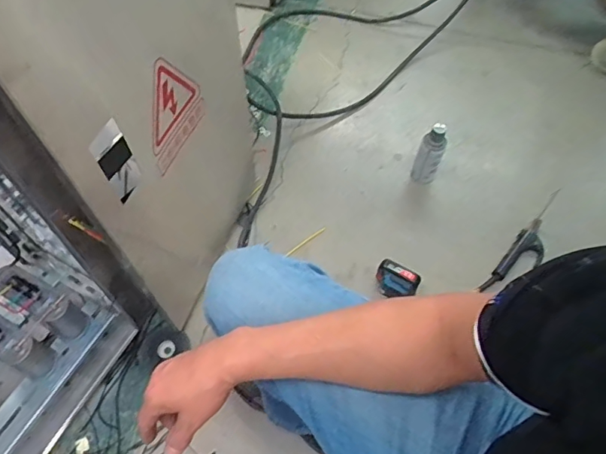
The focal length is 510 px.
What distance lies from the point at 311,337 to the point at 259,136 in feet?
3.05

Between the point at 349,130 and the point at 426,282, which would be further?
the point at 349,130

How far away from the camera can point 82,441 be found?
96.3 centimetres

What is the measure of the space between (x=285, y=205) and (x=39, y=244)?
0.57m

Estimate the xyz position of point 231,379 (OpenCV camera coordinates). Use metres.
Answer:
(-0.072, 0.153, 0.505)

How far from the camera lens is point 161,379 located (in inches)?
20.90

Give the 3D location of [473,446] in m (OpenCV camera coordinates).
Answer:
(0.188, 0.242, 0.559)

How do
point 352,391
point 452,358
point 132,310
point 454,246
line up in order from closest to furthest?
point 452,358
point 352,391
point 132,310
point 454,246

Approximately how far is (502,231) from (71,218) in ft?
3.52

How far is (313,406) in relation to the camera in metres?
0.56

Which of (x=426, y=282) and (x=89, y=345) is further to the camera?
(x=426, y=282)

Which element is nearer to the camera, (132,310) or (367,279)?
(132,310)

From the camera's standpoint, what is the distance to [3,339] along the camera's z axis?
2.784 feet

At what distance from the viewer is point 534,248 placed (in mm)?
1211

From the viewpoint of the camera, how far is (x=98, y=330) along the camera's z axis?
1006 millimetres

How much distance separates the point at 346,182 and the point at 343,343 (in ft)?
2.75

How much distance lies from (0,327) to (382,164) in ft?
3.11

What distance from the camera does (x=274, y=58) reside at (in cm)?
149.3

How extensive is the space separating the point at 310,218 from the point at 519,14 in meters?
1.25

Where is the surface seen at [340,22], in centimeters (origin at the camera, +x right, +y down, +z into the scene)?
(12.0, -65.7, 164.3)

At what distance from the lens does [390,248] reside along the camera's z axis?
1.24 m

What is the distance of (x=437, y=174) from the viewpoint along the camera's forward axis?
4.238 feet

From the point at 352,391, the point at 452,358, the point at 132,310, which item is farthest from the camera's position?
the point at 132,310
